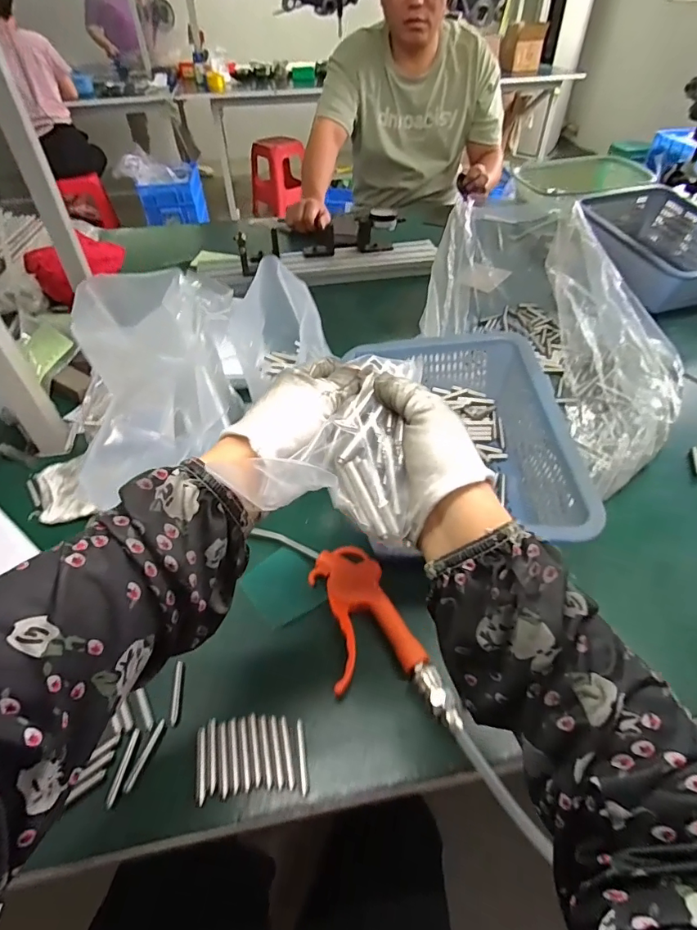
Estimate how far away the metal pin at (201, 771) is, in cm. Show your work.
Endpoints: (201, 727), (201, 806)
True size ≈ 5.9 cm
Size in the image = 806 − 727 = 79 px
Focal length ≈ 470 px
Depth = focal length × true size / size in the image = 470 × 5.9 / 79 = 35.1 cm
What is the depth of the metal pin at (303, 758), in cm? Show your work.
Endpoints: (300, 720), (305, 797)
True size ≈ 5.9 cm
Size in the image = √((305 − 300)² + (797 − 720)²) = 77 px
Depth = focal length × true size / size in the image = 470 × 5.9 / 77 = 36.0 cm
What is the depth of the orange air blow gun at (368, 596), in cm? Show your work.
Endpoints: (349, 545), (453, 732)
True size ≈ 18.8 cm
Size in the image = √((453 − 349)² + (732 − 545)²) = 214 px
Depth = focal length × true size / size in the image = 470 × 18.8 / 214 = 41.3 cm
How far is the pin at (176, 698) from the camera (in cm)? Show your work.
Endpoints: (181, 660), (173, 728)
True size ≈ 5.7 cm
Size in the image = √((181 − 173)² + (728 − 660)²) = 68 px
Depth = focal length × true size / size in the image = 470 × 5.7 / 68 = 39.4 cm
